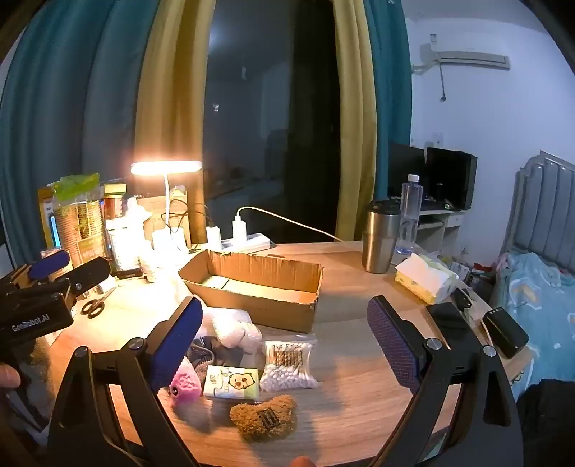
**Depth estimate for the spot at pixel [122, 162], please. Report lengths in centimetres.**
59.4 cm

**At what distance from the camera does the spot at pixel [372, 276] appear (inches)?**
19.4 in

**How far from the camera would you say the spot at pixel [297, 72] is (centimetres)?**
97.5 cm

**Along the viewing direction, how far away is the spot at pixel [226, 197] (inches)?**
38.9 in

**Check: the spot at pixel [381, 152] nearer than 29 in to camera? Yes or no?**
no

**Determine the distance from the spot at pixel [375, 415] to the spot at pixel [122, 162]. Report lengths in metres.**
0.921 m

